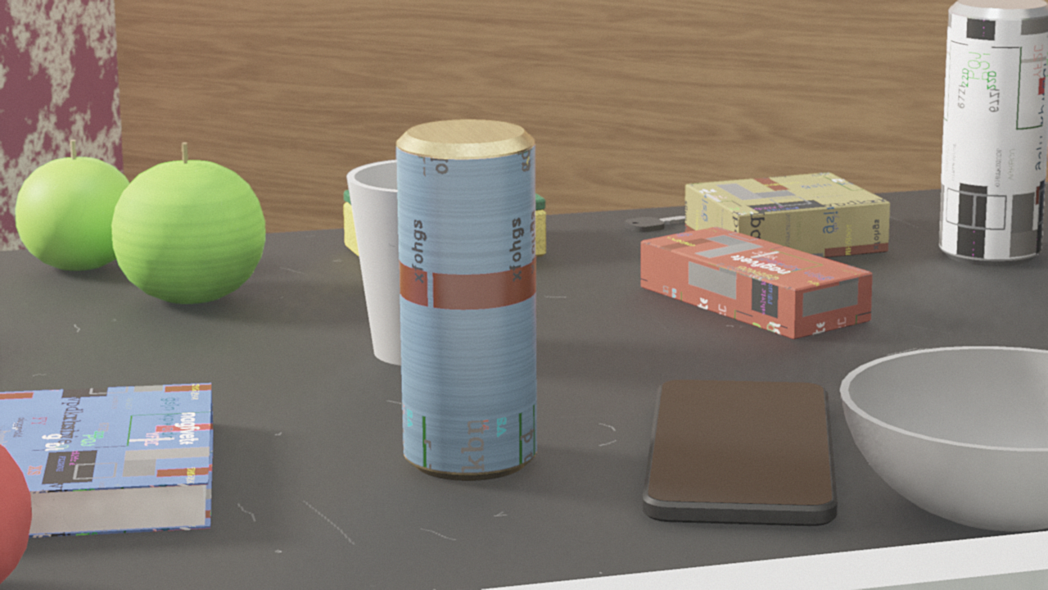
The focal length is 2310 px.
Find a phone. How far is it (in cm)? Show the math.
Position in the image: (741, 454)
Edge pixels: (649, 450), (833, 454)
Size in the image = √((833 - 649)² + (454 - 450)²) = 184 px
Real size ≈ 7.1 cm
Distance = focal length · real size / size in the image = 2310 · 7.1 / 184 = 89.1 cm
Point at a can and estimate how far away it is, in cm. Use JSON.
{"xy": [995, 132], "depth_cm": 117.6}
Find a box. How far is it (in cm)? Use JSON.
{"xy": [756, 282], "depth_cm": 109.1}
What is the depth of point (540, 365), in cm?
104.1
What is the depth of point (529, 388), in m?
0.900
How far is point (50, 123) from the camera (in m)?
4.938
